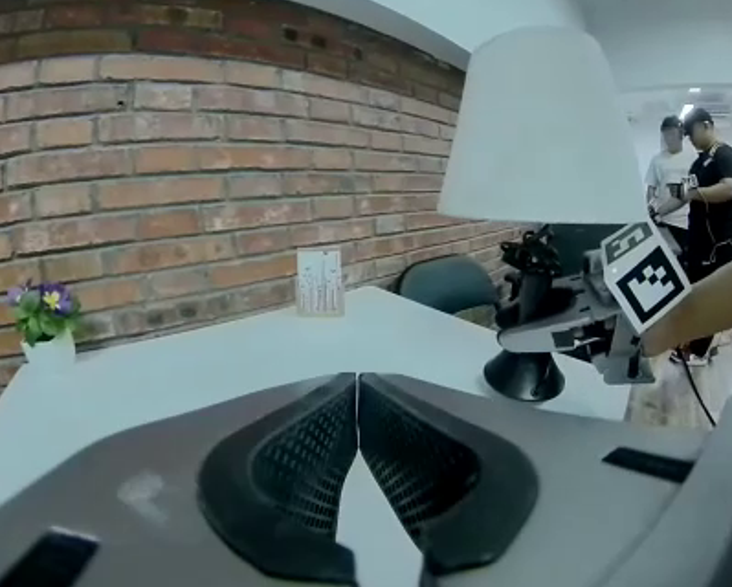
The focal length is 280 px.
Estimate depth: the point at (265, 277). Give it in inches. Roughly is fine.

Estimated at 22 inches.

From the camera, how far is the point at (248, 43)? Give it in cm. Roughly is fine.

The point at (248, 43) sits about 39 centimeters away.

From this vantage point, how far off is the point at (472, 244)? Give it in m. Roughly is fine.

1.05 meters or so.

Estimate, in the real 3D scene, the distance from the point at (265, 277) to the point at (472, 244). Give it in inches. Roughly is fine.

About 32 inches, straight-line.

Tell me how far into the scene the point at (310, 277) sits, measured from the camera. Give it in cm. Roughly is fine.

The point at (310, 277) sits about 57 centimeters away.

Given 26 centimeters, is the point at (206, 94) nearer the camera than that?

no

